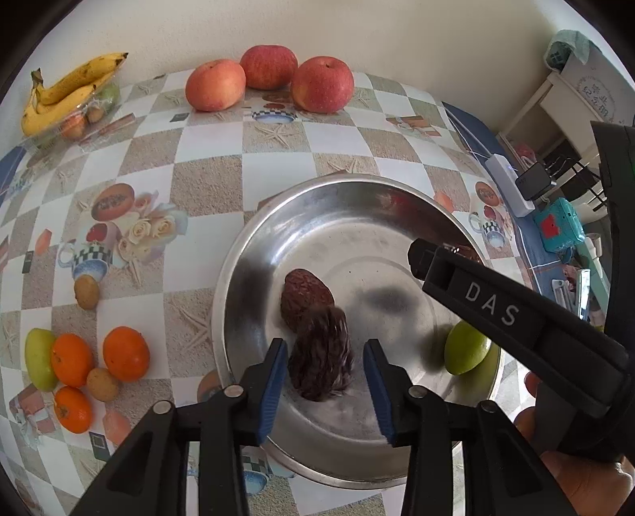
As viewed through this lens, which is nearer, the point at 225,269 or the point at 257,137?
the point at 225,269

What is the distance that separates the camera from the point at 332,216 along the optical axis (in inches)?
7.84

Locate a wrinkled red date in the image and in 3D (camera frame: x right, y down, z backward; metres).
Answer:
[305, 297], at (-0.008, 0.024, -0.148)

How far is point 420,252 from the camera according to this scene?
0.468 ft

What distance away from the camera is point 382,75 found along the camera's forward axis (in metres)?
0.363

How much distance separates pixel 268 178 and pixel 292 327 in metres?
0.130

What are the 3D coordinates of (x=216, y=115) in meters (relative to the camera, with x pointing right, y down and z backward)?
(-0.118, -0.169, -0.236)

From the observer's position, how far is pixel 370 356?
0.318 feet

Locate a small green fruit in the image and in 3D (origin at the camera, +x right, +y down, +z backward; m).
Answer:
(465, 347), at (0.115, 0.067, -0.157)

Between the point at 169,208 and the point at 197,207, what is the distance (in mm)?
27

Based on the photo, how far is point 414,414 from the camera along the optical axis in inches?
2.50

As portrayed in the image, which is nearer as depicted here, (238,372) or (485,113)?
(238,372)

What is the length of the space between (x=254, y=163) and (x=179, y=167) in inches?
2.86

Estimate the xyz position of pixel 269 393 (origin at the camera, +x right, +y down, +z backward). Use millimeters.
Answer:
(-17, 48, -77)

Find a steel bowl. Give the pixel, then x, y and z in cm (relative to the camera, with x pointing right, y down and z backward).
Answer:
(254, 254), at (-4.1, -0.2, -15.8)

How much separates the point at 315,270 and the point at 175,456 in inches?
6.08

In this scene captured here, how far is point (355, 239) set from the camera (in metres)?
0.205

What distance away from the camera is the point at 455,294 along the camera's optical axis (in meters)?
0.076

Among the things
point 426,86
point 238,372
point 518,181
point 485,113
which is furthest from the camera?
point 485,113

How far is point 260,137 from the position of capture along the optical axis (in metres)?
0.226
